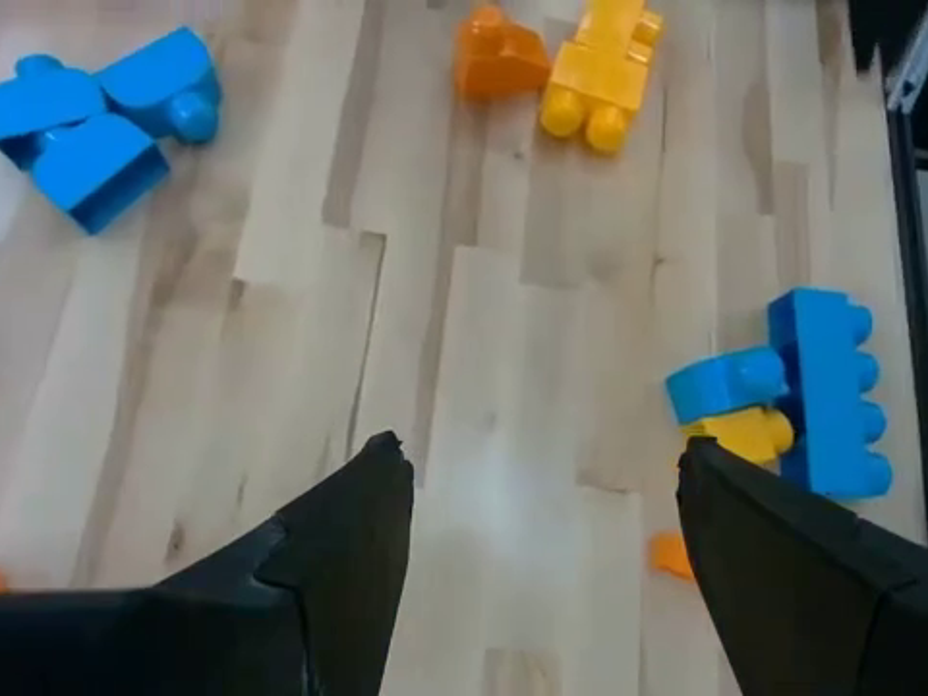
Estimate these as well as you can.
Input: Check whether the blue block at pixel (161,84) measures more than 100 millimetres from side to side.
a: Yes
b: No
Output: b
Input: How far are the orange block at pixel (499,49) and the blue block at pixel (161,84) from each other?
a: 209 millimetres
b: 296 millimetres
Output: a
